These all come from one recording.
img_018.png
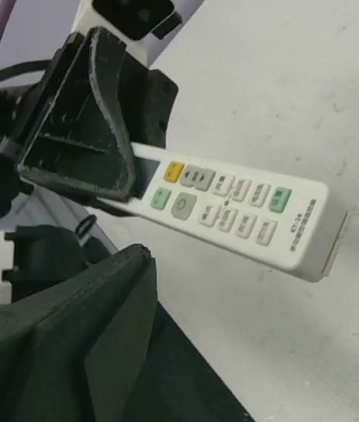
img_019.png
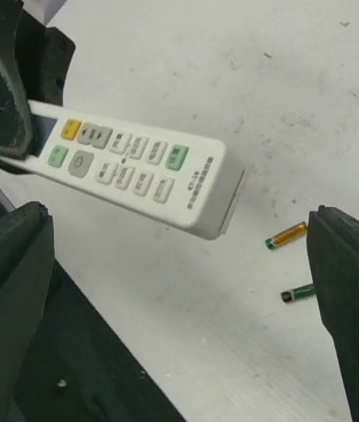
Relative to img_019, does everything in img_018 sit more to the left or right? right
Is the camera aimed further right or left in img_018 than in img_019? left
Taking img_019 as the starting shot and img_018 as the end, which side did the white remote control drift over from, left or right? left
